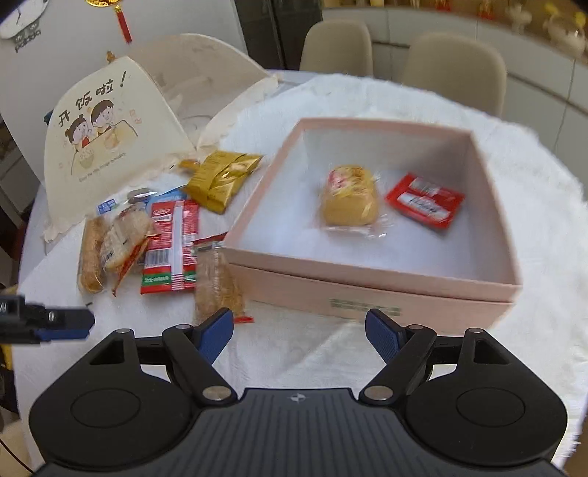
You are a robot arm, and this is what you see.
Prompt: how far away is pixel (81, 267) from the camera in this shot
Round it. Reply in plain English.
Response: The depth of pixel (81, 267) is 26 cm.

Prompt: Which of pixel (137, 54) or pixel (63, 239) is the shorter distance from the camera? Reply in plain English.
Response: Depth-wise, of pixel (137, 54) and pixel (63, 239), the nearer is pixel (63, 239).

Prompt: Please estimate how far pixel (137, 54) lies from pixel (315, 369). Round it. Reply in plain English.
Response: As the crow flies, pixel (137, 54) to pixel (315, 369) is 78 cm.

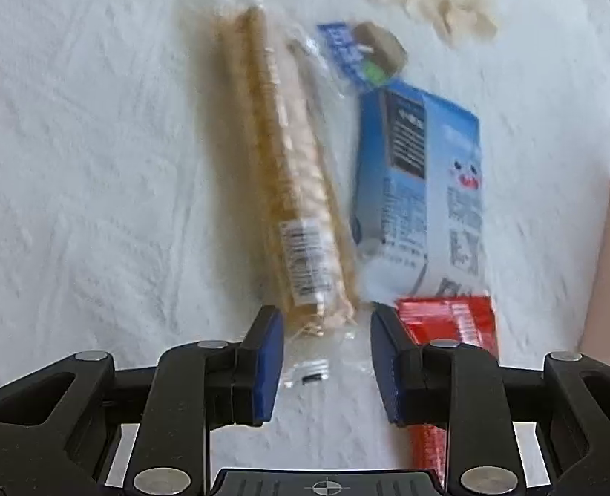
Prompt: how far away is pixel (479, 15) from the camera in this shot
Round it. Reply in plain English.
Response: The depth of pixel (479, 15) is 38 cm.

Prompt: Which of pixel (103, 314) or pixel (170, 408) is the shorter distance from the camera? Reply in plain English.
Response: Depth-wise, of pixel (103, 314) and pixel (170, 408), the nearer is pixel (170, 408).

Prompt: Please estimate how far pixel (209, 200) lies from pixel (170, 408). Round it. Reply in plain English.
Response: As the crow flies, pixel (209, 200) to pixel (170, 408) is 16 cm.

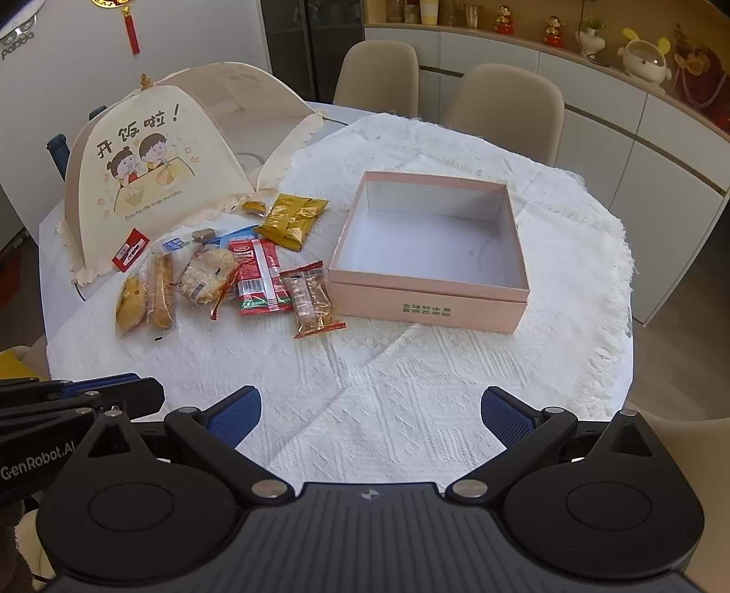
Prompt: how far away is pixel (508, 291) from the camera in this shot
Round it. Reply in plain English.
Response: The depth of pixel (508, 291) is 31 cm.

Prompt: Which of pixel (431, 191) or pixel (498, 318) is the shorter distance from the camera? Reply in plain English.
Response: Depth-wise, of pixel (431, 191) and pixel (498, 318), the nearer is pixel (498, 318).

Prompt: Please estimate how far pixel (423, 155) lies from pixel (498, 318). Round it. Reply in plain English.
Response: As the crow flies, pixel (423, 155) to pixel (498, 318) is 40 cm.

